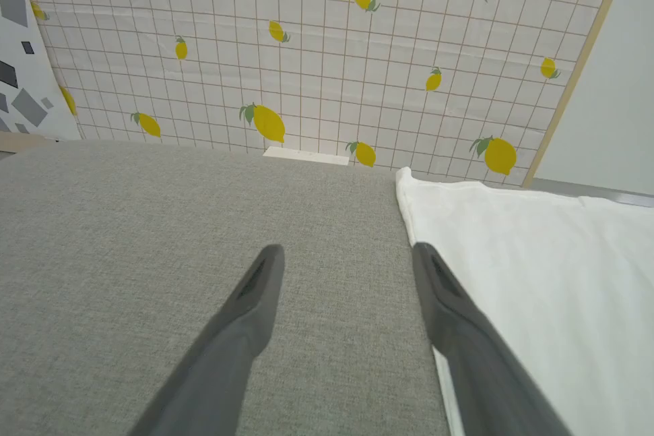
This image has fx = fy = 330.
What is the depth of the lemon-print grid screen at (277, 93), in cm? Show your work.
Physical size ≈ 127.3 cm
Edges: (70, 93), (570, 93)
Size in the image = 570 - 70 = 500 px
Depth = focal length * physical size / size in the image = 330 * 127.3 / 500 = 84.0 cm
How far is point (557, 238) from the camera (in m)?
0.271
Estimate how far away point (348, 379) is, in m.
0.161
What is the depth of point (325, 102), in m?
0.807
